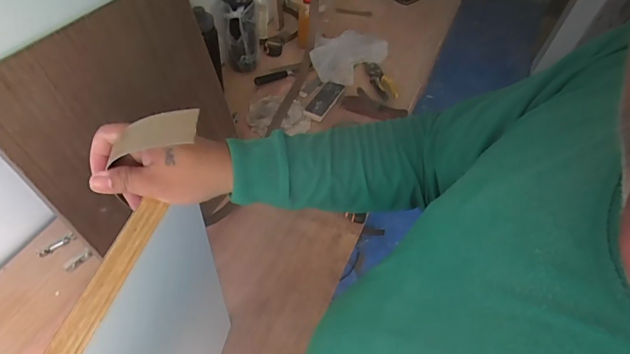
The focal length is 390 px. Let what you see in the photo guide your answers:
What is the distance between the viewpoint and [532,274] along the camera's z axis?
189 millimetres

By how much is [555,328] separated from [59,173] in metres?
0.632

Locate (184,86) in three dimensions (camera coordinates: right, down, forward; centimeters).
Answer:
(-24.5, -17.1, 73.4)

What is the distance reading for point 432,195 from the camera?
42.8cm

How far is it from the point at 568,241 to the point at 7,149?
2.037ft

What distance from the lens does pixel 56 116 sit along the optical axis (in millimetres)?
558

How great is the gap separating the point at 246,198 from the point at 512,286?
26.2 cm

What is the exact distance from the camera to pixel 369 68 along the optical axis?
4.074 ft

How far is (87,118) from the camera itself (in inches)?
23.60

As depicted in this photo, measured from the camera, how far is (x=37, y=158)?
0.544 metres

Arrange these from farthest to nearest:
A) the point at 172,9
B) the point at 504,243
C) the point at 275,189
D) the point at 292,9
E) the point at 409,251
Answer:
the point at 292,9, the point at 172,9, the point at 275,189, the point at 409,251, the point at 504,243

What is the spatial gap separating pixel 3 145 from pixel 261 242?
0.496 meters

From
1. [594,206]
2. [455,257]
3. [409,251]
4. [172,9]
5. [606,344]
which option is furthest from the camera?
[172,9]

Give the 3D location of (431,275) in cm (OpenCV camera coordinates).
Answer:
(7.9, 6.6, 26.3)

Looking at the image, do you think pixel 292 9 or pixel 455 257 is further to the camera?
pixel 292 9

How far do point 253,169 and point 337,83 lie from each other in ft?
2.934

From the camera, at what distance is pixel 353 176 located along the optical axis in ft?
1.323

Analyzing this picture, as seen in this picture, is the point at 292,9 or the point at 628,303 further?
the point at 292,9

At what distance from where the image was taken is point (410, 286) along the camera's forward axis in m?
0.281

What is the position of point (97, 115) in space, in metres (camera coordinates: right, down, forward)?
(-0.342, -0.097, 0.614)

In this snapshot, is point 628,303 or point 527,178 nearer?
point 628,303

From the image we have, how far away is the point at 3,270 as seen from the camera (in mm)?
782

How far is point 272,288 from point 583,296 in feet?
2.299
